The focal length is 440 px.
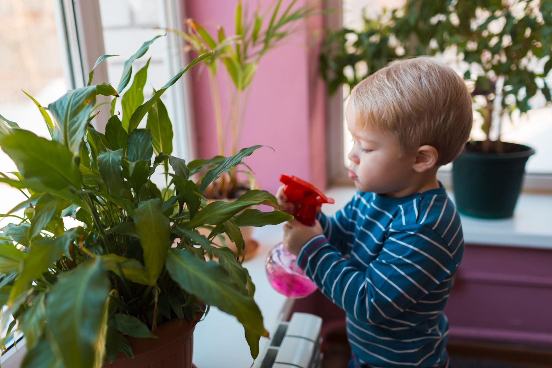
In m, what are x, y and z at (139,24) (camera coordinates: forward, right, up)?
(1.41, -0.44, 0.51)

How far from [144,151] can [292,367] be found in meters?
0.62

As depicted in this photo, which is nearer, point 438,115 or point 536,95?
point 438,115

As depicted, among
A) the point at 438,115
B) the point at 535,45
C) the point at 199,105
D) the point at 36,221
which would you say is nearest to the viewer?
the point at 36,221

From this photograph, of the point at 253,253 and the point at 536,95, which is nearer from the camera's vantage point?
the point at 253,253

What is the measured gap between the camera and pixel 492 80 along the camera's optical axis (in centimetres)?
151

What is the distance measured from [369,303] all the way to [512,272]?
38.7 inches

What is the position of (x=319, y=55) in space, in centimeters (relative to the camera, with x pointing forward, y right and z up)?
(172, 17, 50)

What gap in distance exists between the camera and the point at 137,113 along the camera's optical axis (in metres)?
0.65

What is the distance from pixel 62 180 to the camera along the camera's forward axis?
480 millimetres

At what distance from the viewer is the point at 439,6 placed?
1.43 metres

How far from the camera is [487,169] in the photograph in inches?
57.8

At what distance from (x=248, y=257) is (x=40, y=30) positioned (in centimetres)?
83

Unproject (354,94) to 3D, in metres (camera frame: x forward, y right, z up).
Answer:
(0.86, 0.15, 0.17)

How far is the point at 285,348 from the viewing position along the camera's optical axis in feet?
3.44

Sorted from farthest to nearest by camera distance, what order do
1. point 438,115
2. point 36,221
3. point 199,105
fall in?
1. point 199,105
2. point 438,115
3. point 36,221

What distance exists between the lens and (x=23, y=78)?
1.02 m

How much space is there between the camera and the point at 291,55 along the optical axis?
155 cm

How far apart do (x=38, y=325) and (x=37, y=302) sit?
0.12 feet

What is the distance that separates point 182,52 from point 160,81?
5.1 inches

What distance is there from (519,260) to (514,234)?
13cm

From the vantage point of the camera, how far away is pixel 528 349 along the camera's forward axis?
160 cm

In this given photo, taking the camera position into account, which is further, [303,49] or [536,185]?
[536,185]
